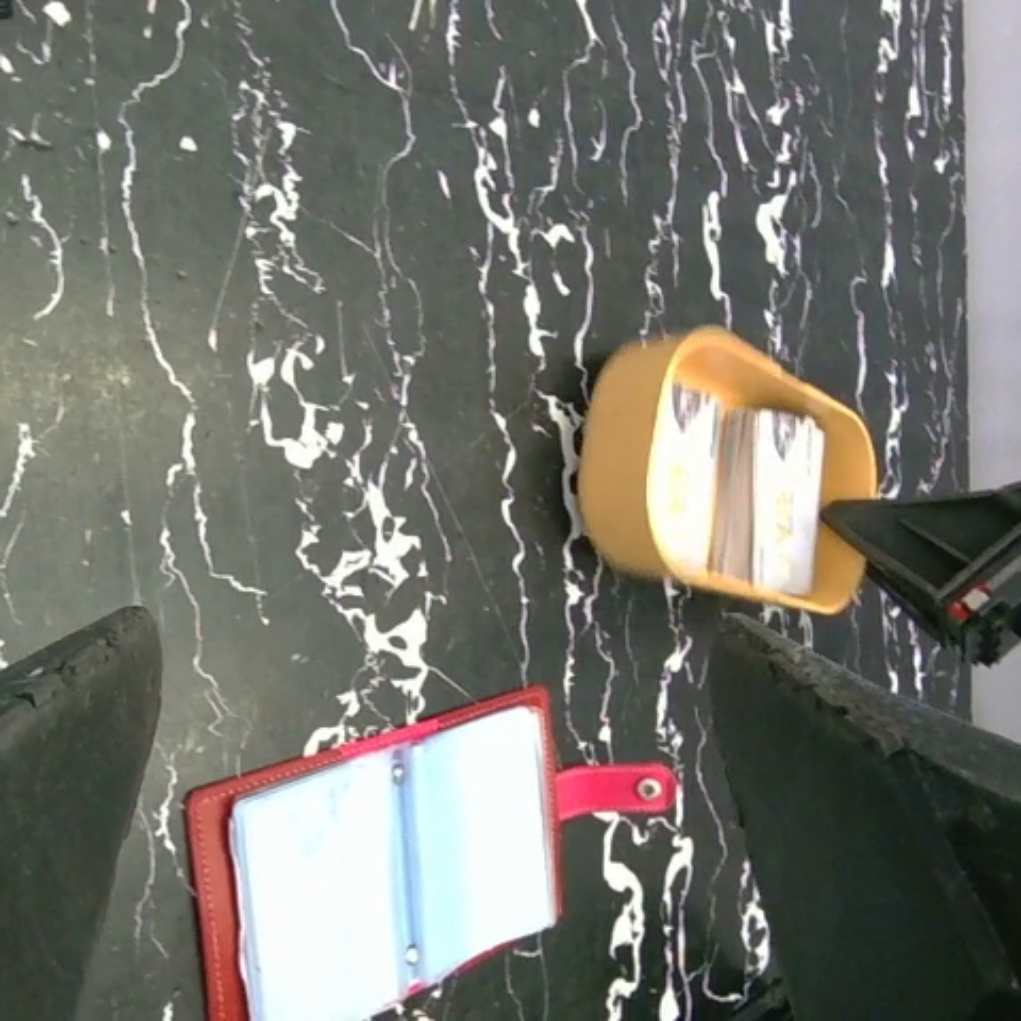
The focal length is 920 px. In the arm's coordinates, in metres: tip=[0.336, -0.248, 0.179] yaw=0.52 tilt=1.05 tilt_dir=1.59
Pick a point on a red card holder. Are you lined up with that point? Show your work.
Red card holder: pixel (592, 788)
Where the gripper would land if lowered straight down: (95, 572)
Error right in the image ≈ 0.210 m
Error up in the image ≈ -0.103 m
Image right, in the arm's axes = (cos(yaw), sin(yaw)) = (cos(0.52), sin(0.52)) = (0.868, 0.497)
Image up, in the arm's axes = (-sin(yaw), cos(yaw)) = (-0.497, 0.868)
Move = error right · image right + error up · image up = 0.210 · (0.868, 0.497) + (-0.103) · (-0.497, 0.868) = (0.233, 0.015) m
New position = tip + move = (0.336, -0.248) + (0.233, 0.015) = (0.569, -0.233) m
Distance to move = √(0.233² + 0.015²) = 0.233 m
Lined up (within 0.02 m)? 0.233 ≥ 0.02, so no
